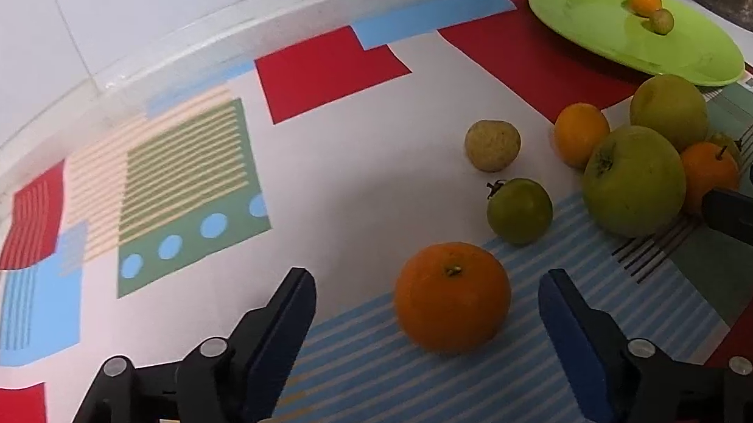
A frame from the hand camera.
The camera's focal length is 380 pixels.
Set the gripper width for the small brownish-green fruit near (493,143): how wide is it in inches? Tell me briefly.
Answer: Best guess: 1.1 inches.
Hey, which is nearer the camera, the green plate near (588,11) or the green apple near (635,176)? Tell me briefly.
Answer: Closer: the green apple
